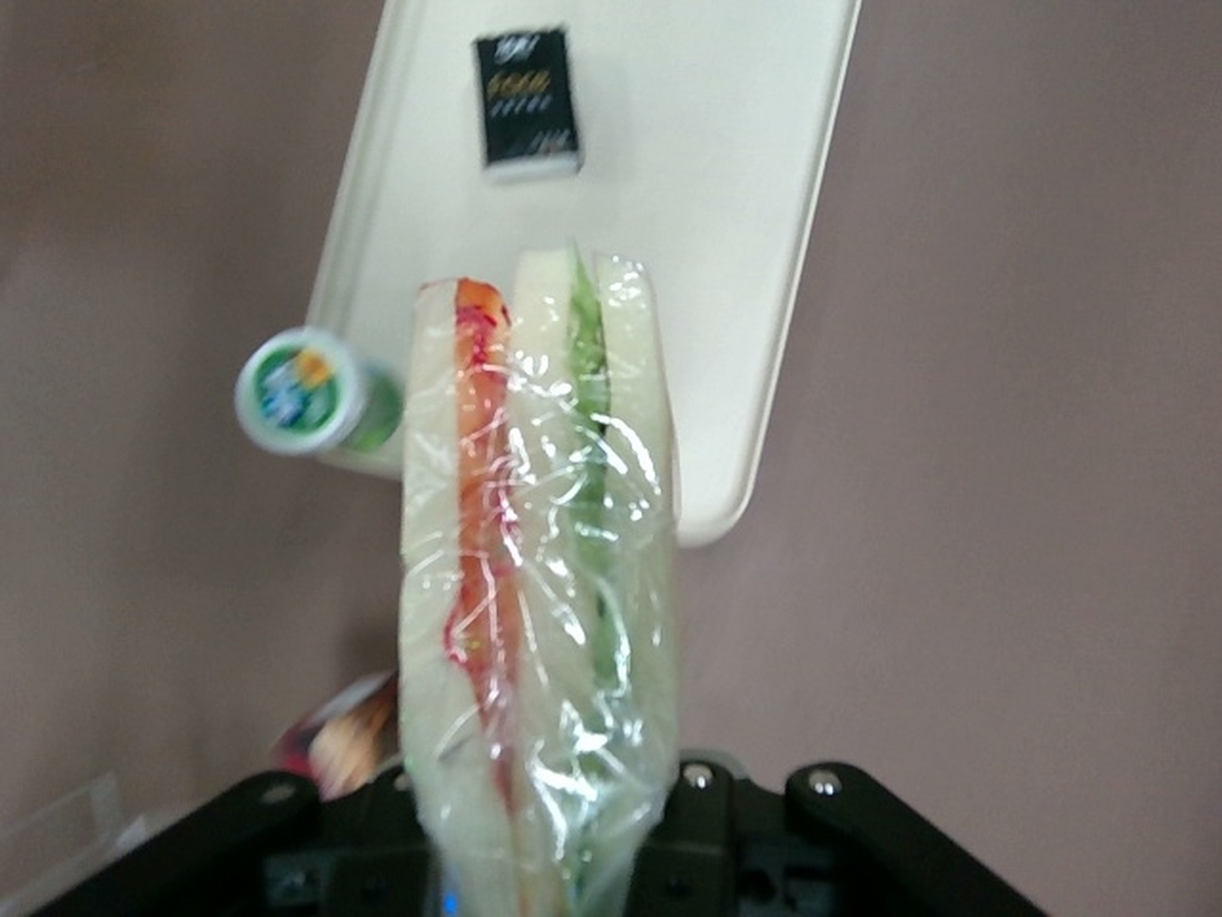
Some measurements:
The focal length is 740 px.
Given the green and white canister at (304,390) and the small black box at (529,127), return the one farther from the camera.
small black box
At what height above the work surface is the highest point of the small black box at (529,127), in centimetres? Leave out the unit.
2.4
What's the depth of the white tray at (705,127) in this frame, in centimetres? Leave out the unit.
42.6
